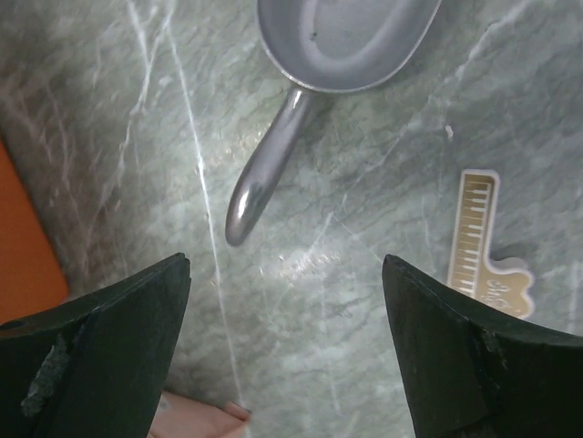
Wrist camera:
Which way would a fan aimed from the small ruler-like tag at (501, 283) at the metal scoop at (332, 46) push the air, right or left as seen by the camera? Left.
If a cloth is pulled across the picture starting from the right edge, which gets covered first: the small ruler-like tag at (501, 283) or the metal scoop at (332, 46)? The small ruler-like tag.
